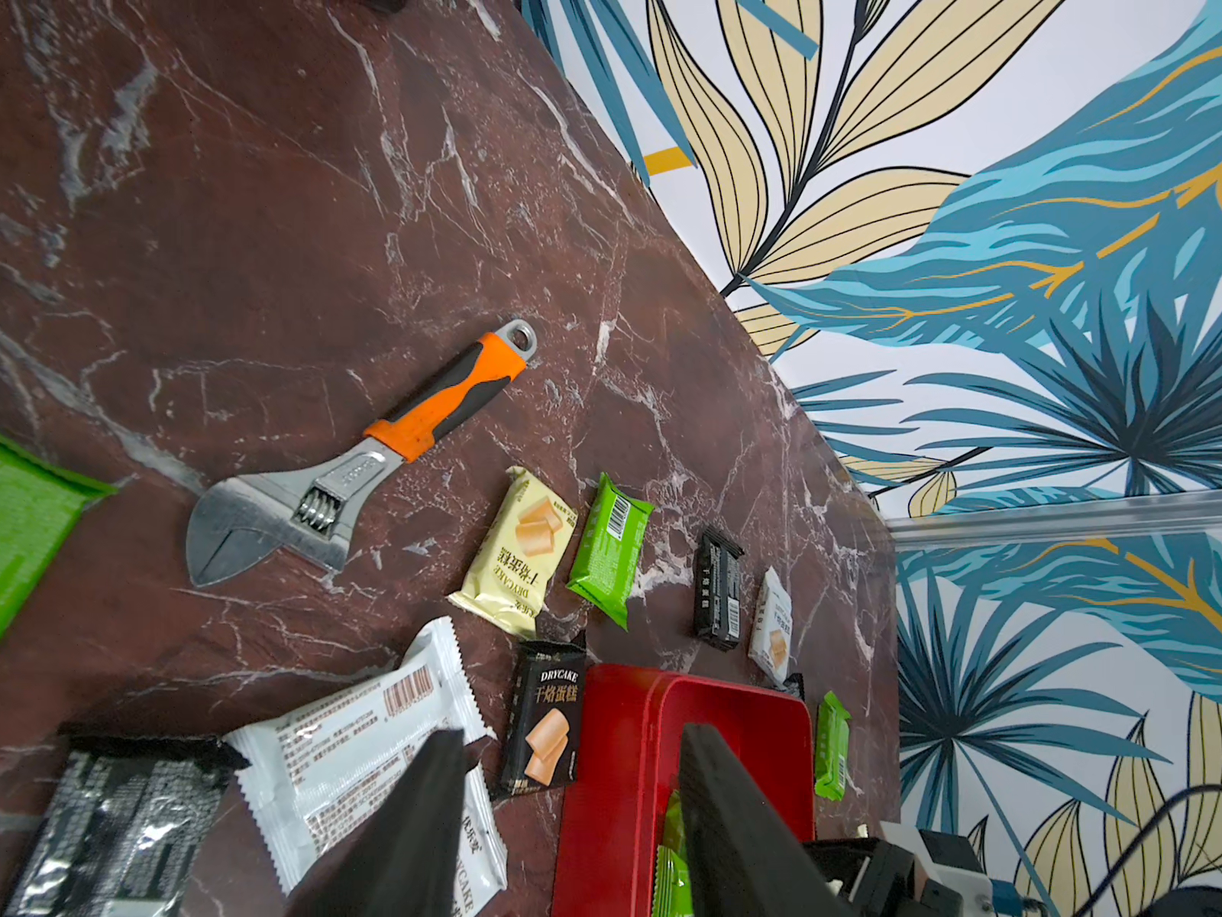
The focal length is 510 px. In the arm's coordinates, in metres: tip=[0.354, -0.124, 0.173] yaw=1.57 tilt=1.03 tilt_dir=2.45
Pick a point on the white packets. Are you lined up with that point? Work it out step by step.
White packets: at (347, 739)
Where the gripper would land, going straight down: (277, 671)
Offset right in the image ≈ 0.023 m
Offset up in the image ≈ -0.024 m
Image right, in the arm's axes = (cos(yaw), sin(yaw)) = (cos(1.57), sin(1.57)) = (0.001, 1.000)
Image up, in the arm's axes = (-sin(yaw), cos(yaw)) = (-1.000, 0.001)
Move = offset right · image right + offset up · image up = 0.023 · (0.001, 1.000) + (-0.024) · (-1.000, 0.001) = (0.024, 0.023) m
Target = tip + move = (0.354, -0.124) + (0.024, 0.023) = (0.378, -0.101) m
Distance to move = √(0.024² + 0.023²) = 0.033 m
Lined up (within 0.02 m)? 0.033 ≥ 0.02, so no
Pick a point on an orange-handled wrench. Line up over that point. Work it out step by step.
Orange-handled wrench: at (347, 483)
Where the gripper would land, going straight down: (277, 671)
Offset right in the image ≈ 0.015 m
Offset up in the image ≈ 0.070 m
Image right, in the arm's axes = (cos(yaw), sin(yaw)) = (cos(1.57), sin(1.57)) = (0.001, 1.000)
Image up, in the arm's axes = (-sin(yaw), cos(yaw)) = (-1.000, 0.001)
Move = offset right · image right + offset up · image up = 0.015 · (0.001, 1.000) + 0.070 · (-1.000, 0.001) = (-0.070, 0.015) m
Target = tip + move = (0.354, -0.124) + (-0.070, 0.015) = (0.284, -0.109) m
Distance to move = √((-0.070)² + 0.015²) = 0.072 m
Lined up before moving (within 0.02 m)? 0.072 ≥ 0.02, so no
